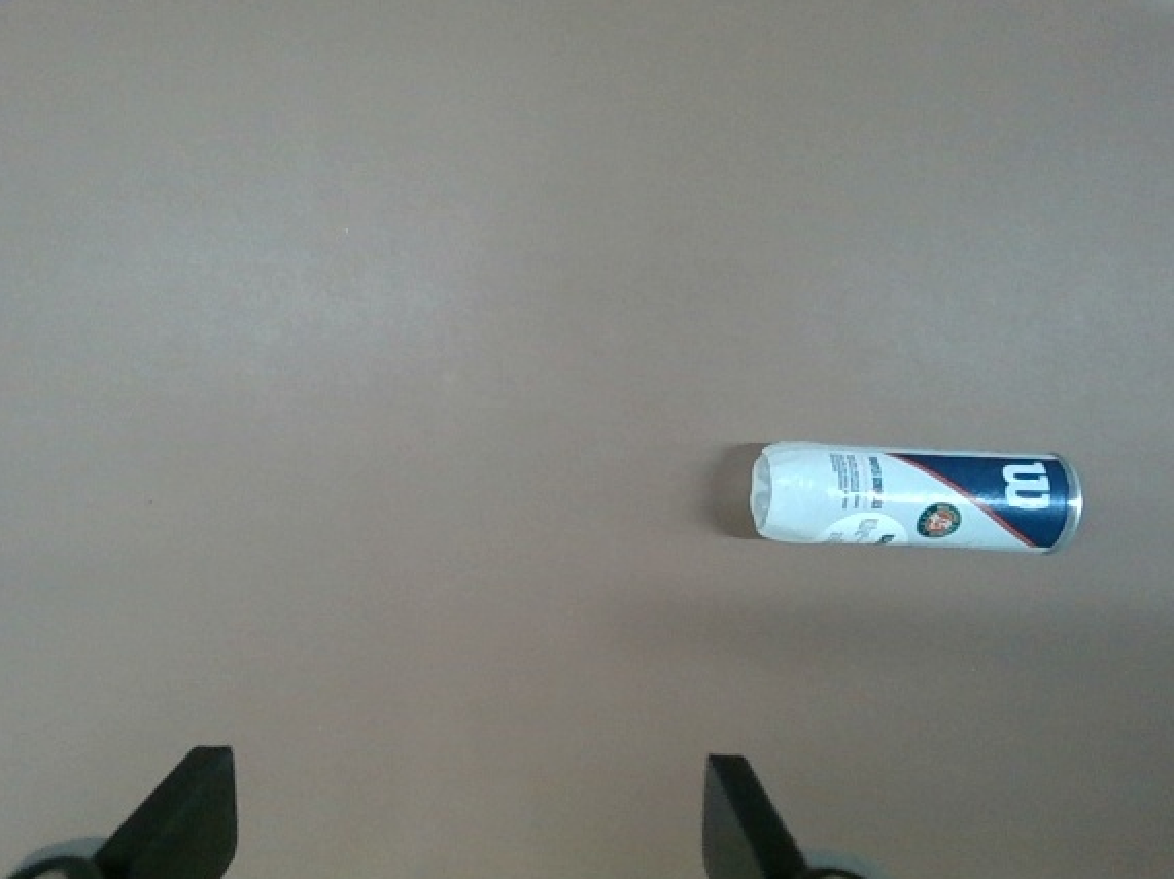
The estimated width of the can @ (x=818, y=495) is 6.8cm.
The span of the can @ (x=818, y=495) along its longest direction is 22.4cm.
